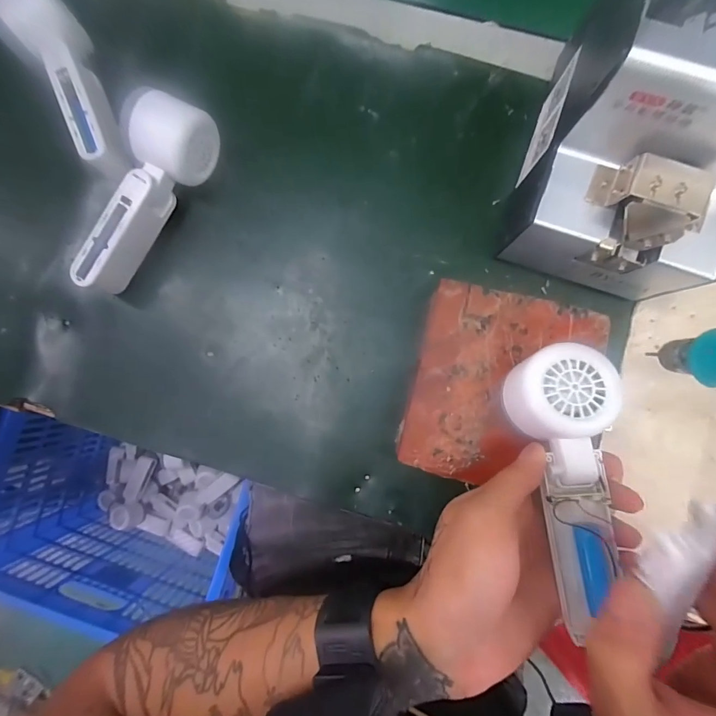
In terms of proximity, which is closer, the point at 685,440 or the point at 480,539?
the point at 480,539

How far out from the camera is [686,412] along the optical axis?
0.307 meters

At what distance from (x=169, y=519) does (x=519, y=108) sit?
3.223ft

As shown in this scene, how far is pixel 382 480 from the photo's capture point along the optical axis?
1.039 feet

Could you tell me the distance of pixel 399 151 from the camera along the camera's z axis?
33.3 cm

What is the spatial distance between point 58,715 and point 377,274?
0.360 meters

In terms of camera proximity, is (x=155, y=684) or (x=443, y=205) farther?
(x=443, y=205)

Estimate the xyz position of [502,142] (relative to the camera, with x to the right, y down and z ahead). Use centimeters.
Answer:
(12.6, -18.7, 32.7)

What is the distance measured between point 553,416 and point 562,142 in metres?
0.177

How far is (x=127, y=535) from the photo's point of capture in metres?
0.844

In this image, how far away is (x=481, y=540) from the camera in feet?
0.642

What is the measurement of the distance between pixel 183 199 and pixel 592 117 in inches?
12.42

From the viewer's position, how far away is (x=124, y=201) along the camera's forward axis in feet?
0.958

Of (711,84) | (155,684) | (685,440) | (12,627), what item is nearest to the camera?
(711,84)

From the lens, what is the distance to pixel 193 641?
9.58 inches

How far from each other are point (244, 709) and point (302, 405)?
0.639ft

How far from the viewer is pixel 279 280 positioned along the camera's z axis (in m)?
0.331

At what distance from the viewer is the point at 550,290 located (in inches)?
12.60

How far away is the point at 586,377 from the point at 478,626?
0.149 metres

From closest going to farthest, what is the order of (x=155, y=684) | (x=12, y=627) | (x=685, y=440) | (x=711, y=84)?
(x=711, y=84) < (x=155, y=684) < (x=685, y=440) < (x=12, y=627)

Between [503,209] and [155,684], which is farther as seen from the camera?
[503,209]

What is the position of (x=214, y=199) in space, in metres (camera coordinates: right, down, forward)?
(-0.126, -0.139, 0.332)

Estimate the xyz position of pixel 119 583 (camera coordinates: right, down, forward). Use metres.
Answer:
(-0.450, 0.424, 0.709)
